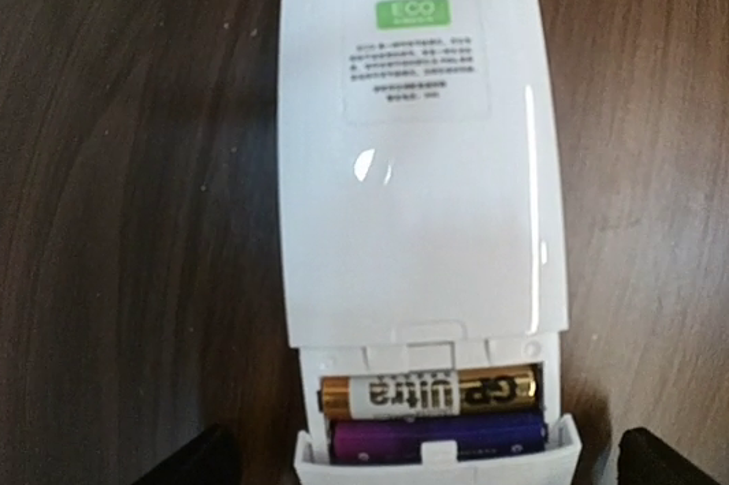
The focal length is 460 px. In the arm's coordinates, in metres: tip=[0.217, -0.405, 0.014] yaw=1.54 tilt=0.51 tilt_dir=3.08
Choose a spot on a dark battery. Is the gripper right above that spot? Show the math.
Dark battery: pixel (513, 433)
Going straight down, the gripper lands at: (428, 460)
Gap right in the image: about 0.017 m
Gap up in the image: about 0.011 m
Image right, in the arm's axes = (cos(yaw), sin(yaw)) = (cos(1.54), sin(1.54)) = (0.031, 1.000)
Image up, in the arm's axes = (-sin(yaw), cos(yaw)) = (-1.000, 0.031)
Move = gap right * image right + gap up * image up = 0.017 * (0.031, 1.000) + 0.011 * (-1.000, 0.031) = (-0.010, 0.017) m
Target = tip + move = (0.217, -0.405) + (-0.010, 0.017) = (0.207, -0.388) m
Length of the move = sqrt((-0.010)^2 + 0.017^2) = 0.01972 m
Lined up (within 0.02 m)? 0.01972 < 0.02, so yes
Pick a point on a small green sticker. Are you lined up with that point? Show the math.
Small green sticker: pixel (406, 12)
Going straight down, the gripper lands at: (428, 460)
Gap right in the image: about -0.004 m
Gap up in the image: about 0.094 m
Image right, in the arm's axes = (cos(yaw), sin(yaw)) = (cos(1.54), sin(1.54)) = (0.031, 1.000)
Image up, in the arm's axes = (-sin(yaw), cos(yaw)) = (-1.000, 0.031)
Move = gap right * image right + gap up * image up = -0.004 * (0.031, 1.000) + 0.094 * (-1.000, 0.031) = (-0.094, -0.001) m
Target = tip + move = (0.217, -0.405) + (-0.094, -0.001) = (0.123, -0.406) m
Length of the move = sqrt((-0.094)^2 + (-0.001)^2) = 0.094 m
Lined up (within 0.02 m)? 0.094 >= 0.02, so no
